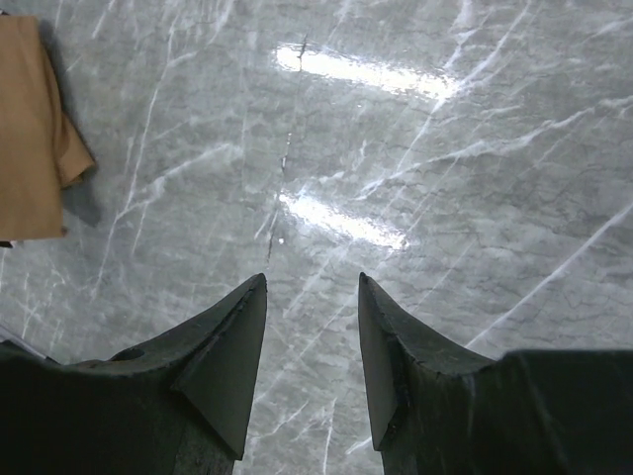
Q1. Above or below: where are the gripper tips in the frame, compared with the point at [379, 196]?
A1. Below

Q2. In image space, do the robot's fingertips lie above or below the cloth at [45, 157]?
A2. Below

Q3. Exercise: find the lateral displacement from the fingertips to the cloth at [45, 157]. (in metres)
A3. Left by 0.233 metres

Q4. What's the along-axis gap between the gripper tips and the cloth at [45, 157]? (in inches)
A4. 6.9 inches

